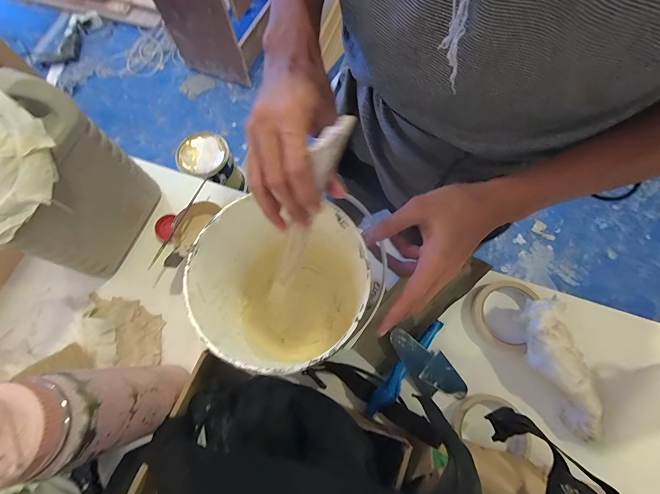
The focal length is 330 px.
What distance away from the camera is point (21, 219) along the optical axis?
0.316 metres

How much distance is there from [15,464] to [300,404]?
0.221 meters

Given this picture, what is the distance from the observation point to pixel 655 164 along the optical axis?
10.87 inches

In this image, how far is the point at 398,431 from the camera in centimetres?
43.1

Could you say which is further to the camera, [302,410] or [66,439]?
[302,410]

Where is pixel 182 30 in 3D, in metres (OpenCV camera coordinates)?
(-0.654, -0.965, 1.453)

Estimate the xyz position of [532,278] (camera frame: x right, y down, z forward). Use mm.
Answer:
(792, 124, 1289)

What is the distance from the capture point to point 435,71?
0.906ft

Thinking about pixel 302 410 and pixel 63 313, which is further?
pixel 63 313

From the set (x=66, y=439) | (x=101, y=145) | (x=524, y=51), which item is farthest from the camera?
(x=101, y=145)

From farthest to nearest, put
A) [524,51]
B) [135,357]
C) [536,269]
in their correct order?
[536,269] > [135,357] > [524,51]

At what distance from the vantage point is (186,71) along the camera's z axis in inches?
68.31

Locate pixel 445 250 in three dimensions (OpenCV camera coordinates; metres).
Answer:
(0.100, 0.003, 0.285)

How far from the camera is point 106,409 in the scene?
0.283 m

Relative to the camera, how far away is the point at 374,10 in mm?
283

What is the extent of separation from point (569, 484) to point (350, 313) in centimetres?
28.7

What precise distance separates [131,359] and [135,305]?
78 mm

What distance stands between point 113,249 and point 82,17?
2233 millimetres

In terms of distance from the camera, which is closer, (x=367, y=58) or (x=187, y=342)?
(x=367, y=58)

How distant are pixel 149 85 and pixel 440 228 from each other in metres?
1.942

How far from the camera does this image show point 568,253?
54.10 inches

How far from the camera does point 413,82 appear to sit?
0.996ft

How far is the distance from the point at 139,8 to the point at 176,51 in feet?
1.322
